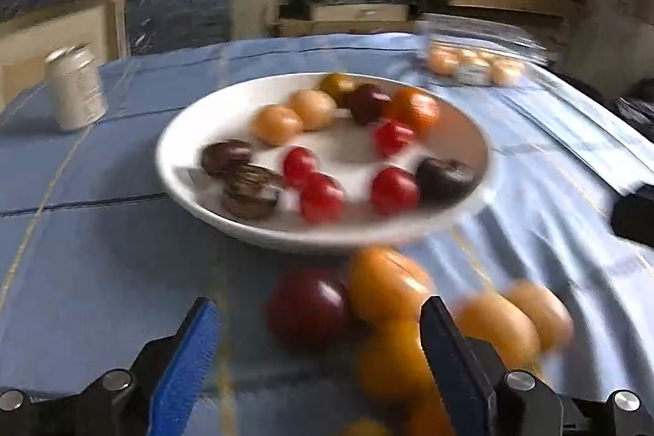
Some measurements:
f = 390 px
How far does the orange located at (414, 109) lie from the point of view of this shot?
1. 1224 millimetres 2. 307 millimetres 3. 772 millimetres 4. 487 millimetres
2
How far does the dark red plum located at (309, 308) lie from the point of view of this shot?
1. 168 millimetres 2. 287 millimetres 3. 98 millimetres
1
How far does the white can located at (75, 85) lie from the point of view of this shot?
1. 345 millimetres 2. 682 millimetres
1
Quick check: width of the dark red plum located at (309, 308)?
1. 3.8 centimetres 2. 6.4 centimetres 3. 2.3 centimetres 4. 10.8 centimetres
1
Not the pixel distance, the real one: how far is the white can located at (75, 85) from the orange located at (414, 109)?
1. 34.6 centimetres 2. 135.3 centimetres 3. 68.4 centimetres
1
